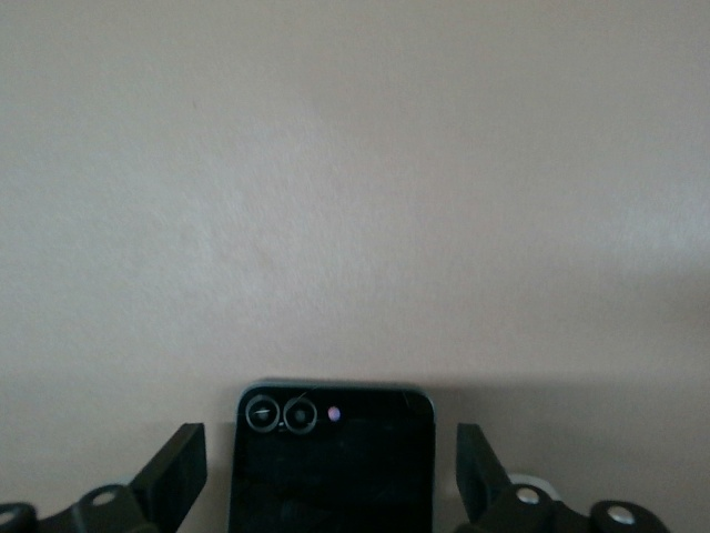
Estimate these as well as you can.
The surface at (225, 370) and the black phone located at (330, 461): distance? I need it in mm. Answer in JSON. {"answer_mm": 53}
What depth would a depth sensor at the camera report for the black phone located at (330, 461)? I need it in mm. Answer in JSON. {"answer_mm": 157}
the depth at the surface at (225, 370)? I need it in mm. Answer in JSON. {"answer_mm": 169}
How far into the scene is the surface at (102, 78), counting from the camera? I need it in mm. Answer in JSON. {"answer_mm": 182}
